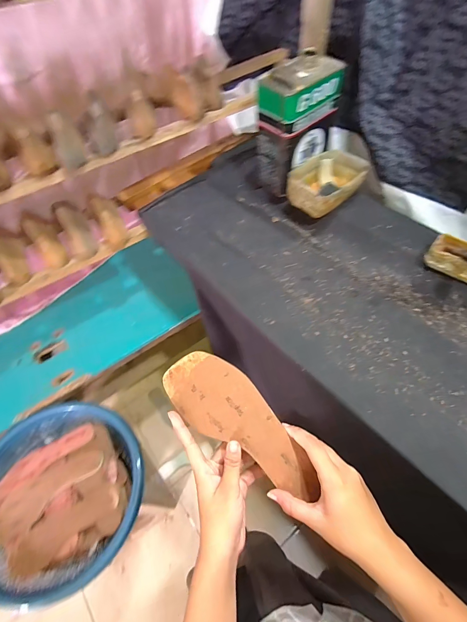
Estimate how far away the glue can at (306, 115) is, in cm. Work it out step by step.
Endpoints: (309, 49), (272, 195)
Physical size ~ 35.6 cm
Apparent size = sqrt((309 - 272)**2 + (195 - 49)**2) = 151 px
Focal length ~ 300 px
Distance from the camera = focal length * physical size / apparent size = 300 * 35.6 / 151 = 70.7 cm
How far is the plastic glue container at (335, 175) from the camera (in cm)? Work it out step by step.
Endpoints: (291, 205), (361, 158)
Physical size ~ 20.5 cm
Apparent size = sqrt((361 - 291)**2 + (205 - 158)**2) = 84 px
Distance from the camera = focal length * physical size / apparent size = 300 * 20.5 / 84 = 73.2 cm
